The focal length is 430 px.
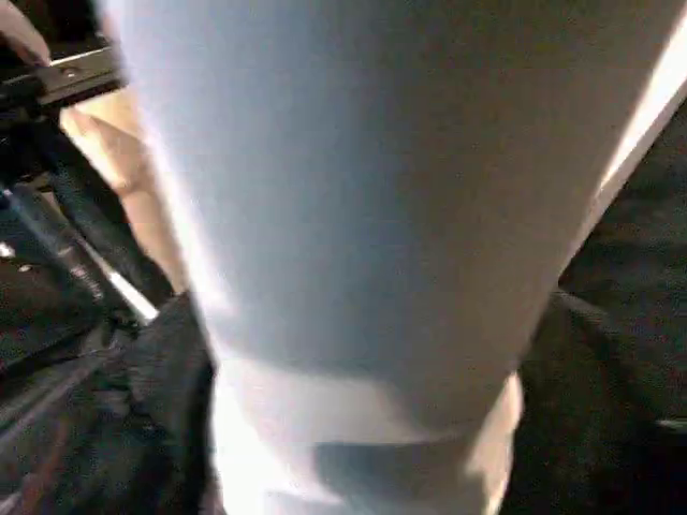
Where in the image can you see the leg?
(377,215)

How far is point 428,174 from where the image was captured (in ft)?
0.14

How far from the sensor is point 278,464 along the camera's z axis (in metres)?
0.07

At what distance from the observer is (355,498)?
7.0 cm

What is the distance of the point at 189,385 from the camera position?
0.225 feet

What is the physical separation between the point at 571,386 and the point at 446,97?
0.05m

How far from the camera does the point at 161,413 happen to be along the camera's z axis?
6.4 cm

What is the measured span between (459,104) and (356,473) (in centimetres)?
5.7

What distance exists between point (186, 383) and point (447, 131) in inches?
2.17

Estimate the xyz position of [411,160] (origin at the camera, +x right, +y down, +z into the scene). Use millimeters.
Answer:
(7, -10, 43)

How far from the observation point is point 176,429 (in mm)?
63

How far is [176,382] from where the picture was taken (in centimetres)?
6.8

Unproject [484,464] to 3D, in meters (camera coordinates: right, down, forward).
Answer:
(0.024, 0.034, 0.069)

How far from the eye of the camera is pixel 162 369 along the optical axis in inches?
2.73
